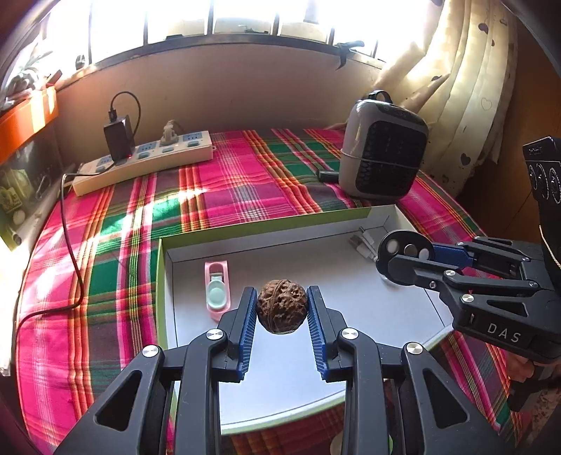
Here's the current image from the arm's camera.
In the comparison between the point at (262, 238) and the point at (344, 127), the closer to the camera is the point at (262, 238).
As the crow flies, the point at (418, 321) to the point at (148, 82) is 58.5 centimeters.
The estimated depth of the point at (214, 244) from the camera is 18.0 centimeters.
